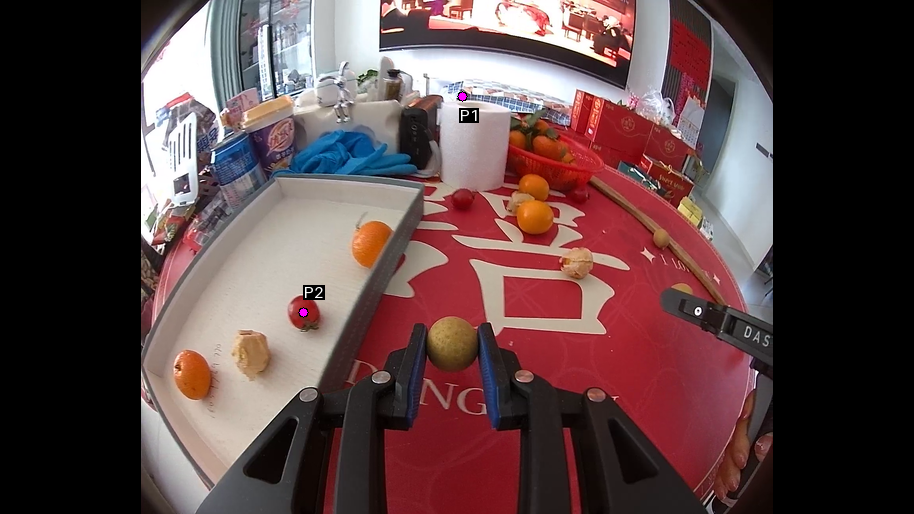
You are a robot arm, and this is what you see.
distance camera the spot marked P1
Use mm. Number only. 1228
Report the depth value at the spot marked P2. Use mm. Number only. 135
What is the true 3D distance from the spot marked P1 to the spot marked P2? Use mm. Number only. 1564
